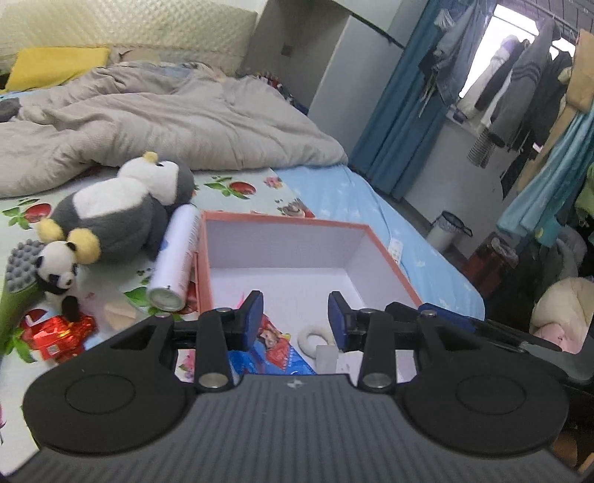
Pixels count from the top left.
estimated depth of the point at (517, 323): 1.17m
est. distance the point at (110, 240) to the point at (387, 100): 2.44m
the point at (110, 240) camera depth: 0.32m
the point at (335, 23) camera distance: 1.53m
